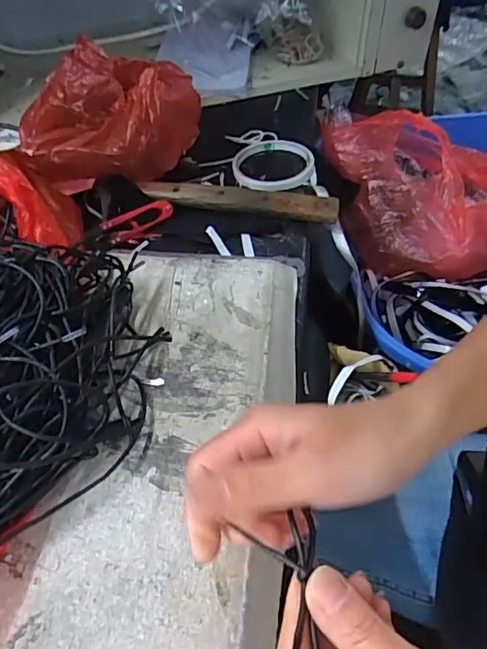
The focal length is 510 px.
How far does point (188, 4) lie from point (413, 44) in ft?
0.991

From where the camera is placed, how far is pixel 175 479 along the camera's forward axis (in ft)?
0.989

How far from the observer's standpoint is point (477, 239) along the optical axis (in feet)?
2.140

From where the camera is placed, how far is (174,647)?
0.247 meters

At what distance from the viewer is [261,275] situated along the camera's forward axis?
0.407 metres

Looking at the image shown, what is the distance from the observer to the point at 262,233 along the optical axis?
479 mm

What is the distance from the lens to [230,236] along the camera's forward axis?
1.559 ft

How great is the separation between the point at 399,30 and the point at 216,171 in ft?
1.086

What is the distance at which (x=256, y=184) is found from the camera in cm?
52.0

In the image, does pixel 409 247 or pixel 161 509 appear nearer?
pixel 161 509

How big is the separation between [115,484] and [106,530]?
26mm

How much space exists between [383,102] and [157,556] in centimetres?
184.2

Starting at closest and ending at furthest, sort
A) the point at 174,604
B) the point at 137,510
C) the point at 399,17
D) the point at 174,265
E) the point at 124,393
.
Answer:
the point at 174,604 → the point at 137,510 → the point at 124,393 → the point at 174,265 → the point at 399,17

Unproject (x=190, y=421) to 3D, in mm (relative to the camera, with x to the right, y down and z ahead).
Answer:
(-33, 61, 326)

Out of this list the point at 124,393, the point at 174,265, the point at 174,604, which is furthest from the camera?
the point at 174,265

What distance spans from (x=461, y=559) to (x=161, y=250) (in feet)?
1.102

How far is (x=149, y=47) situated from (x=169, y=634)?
0.757 meters

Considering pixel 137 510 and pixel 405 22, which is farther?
pixel 405 22

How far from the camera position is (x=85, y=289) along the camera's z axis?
0.388 metres

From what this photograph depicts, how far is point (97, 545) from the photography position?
0.279 m

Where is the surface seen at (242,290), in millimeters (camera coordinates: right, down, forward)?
(0, -26, 398)

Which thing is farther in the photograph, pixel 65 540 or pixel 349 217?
pixel 349 217

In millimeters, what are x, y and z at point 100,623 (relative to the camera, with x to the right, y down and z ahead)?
(-69, 144, 255)
